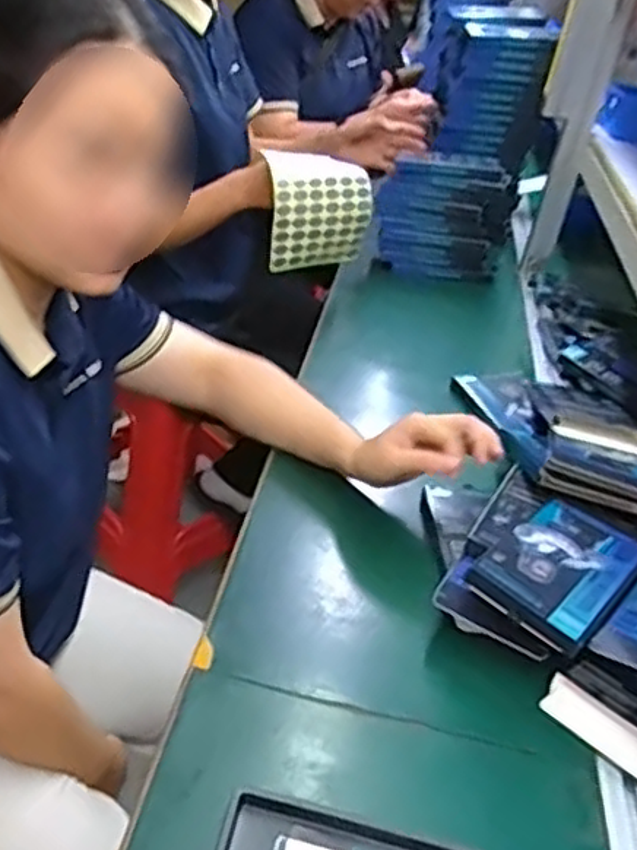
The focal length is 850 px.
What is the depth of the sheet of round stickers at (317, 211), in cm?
119.2
